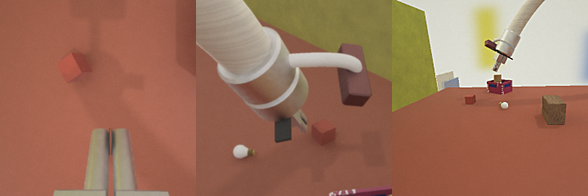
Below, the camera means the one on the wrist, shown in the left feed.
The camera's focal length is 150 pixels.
[request] Could you estimate how far the surface at (109, 14) is from the camera? Report lengths in inches. Answer in a sentence.
[reply] I'd say 8.3 inches.
[request] Could you estimate how far the surface at (17, 145) is from the camera? Report lengths in inches. Answer in a sentence.
[reply] I'd say 14.8 inches.
[request] Could you estimate how far the surface at (55, 135) is from the camera? Report lengths in inches. Answer in a sentence.
[reply] I'd say 12.2 inches.
[request] Could you estimate how far the surface at (137, 90) is from the camera? Report lengths in inches. Answer in a sentence.
[reply] I'd say 8.4 inches.
